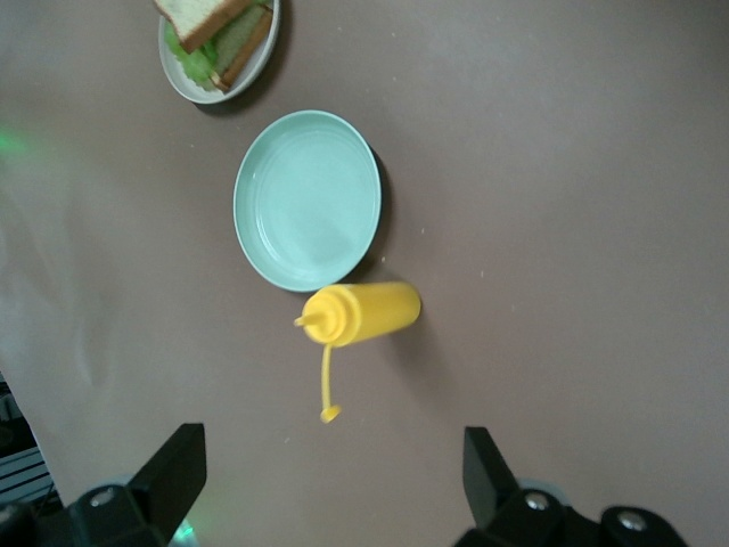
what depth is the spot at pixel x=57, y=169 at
752 millimeters

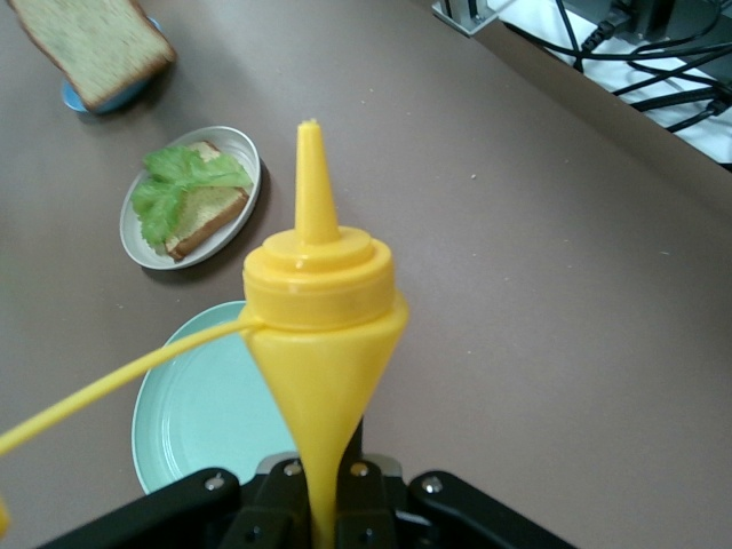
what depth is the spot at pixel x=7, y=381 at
540 millimeters

